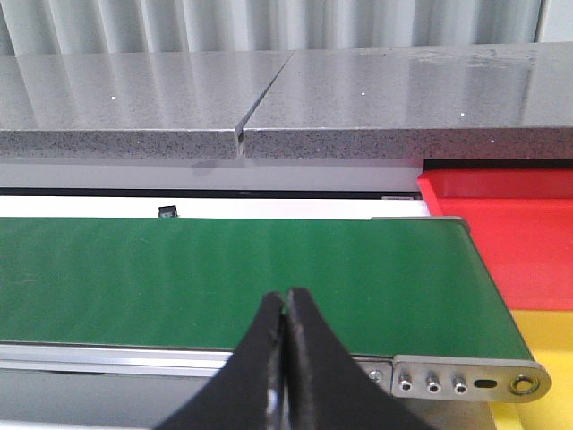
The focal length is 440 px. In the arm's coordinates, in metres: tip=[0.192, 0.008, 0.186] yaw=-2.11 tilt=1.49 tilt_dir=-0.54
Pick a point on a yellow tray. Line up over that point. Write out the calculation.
Yellow tray: at (546, 331)
Going straight down, the gripper lands: below the picture
Error right in the picture ≈ 0.175 m
Error up in the picture ≈ 0.164 m
Picture right, in the arm's axes = (cos(yaw), sin(yaw)) = (cos(-2.11), sin(-2.11)) = (-0.513, -0.858)
Picture up, in the arm's axes = (-sin(yaw), cos(yaw)) = (0.858, -0.513)
Move = error right · picture right + error up · picture up = 0.175 · (-0.513, -0.858) + 0.164 · (0.858, -0.513) = (0.051, -0.234) m
New position = tip + move = (0.192, 0.008) + (0.051, -0.234) = (0.243, -0.226) m
Length of the move = √(0.051² + (-0.234)²) = 0.239 m
Already lined up (within 0.02 m)? 0.239 ≥ 0.02, so no
